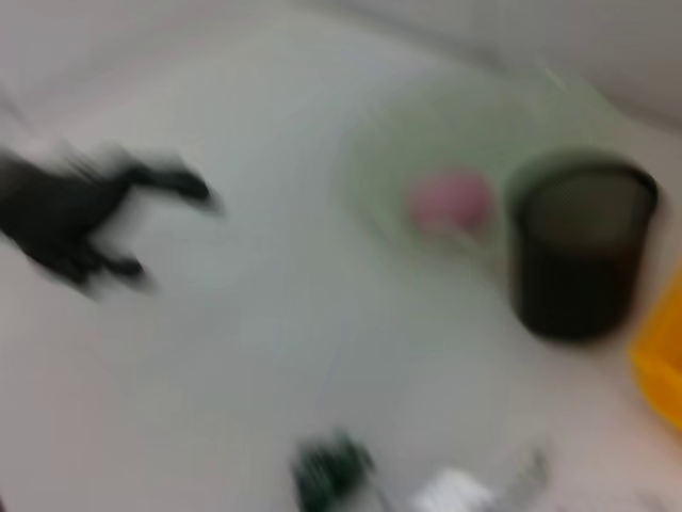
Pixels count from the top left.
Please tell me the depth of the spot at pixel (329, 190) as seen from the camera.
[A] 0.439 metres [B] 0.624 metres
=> B
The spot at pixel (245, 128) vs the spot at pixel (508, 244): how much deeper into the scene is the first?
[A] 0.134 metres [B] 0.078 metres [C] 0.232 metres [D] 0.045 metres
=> C
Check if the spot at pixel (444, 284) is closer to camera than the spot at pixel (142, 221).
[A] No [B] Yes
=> B
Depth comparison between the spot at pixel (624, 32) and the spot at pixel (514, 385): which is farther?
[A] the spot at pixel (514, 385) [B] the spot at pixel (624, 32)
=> B
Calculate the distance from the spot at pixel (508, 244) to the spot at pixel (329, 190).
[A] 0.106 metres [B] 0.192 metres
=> B
